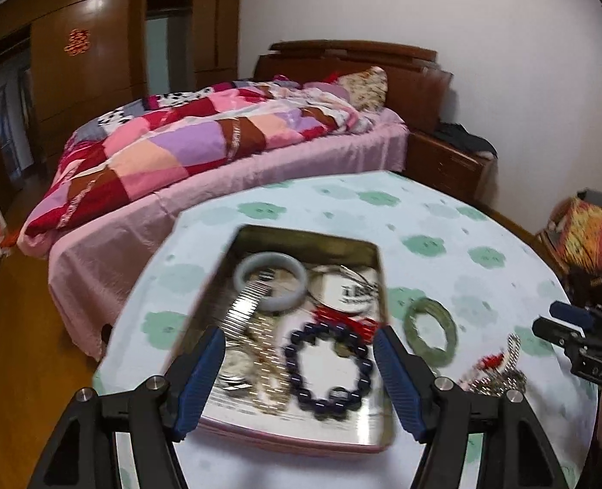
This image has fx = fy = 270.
- Let me check the distance from the point located at <295, 440> to the patchwork quilt located at <209, 144>. No need to be exact.
- Straight line: 896 mm.
- Which object has the greater depth, the point at <391, 54> or the patchwork quilt located at <209, 144>?
- That would be the point at <391, 54>.
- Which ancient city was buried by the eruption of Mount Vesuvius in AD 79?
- Pompeii
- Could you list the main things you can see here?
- Bed, quilt, pillows, nightstand, table, tray, bracelets, watch, gripper fingers
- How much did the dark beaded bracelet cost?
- Can't tell from the photo
- Depth estimate for the point at <234, 180>, please. No need to be exact.
- Its depth is about 859 mm.
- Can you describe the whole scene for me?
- This is a bedroom with a wooden-framed bed under a colorful quilt and a nightstand beside it. In front is a table with a patterned cloth, holding a shallow container of jewelry and a few pieces lying loose. Black and blue gripper fingers reach in from the bottom of the view.
